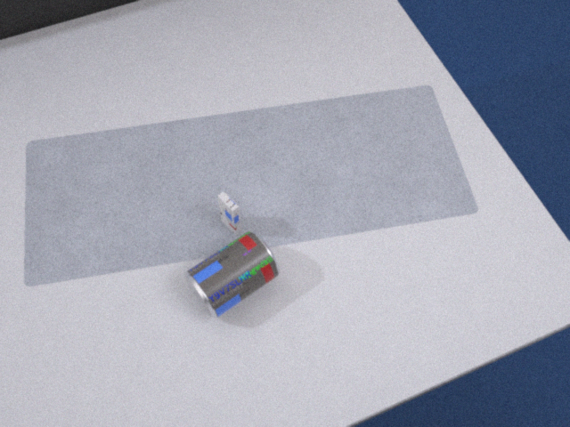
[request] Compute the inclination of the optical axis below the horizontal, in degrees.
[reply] 62
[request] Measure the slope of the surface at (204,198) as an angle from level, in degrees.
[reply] 0
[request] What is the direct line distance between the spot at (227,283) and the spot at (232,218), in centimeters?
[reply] 10.4
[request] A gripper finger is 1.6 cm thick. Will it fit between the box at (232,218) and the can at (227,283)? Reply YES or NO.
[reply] YES.
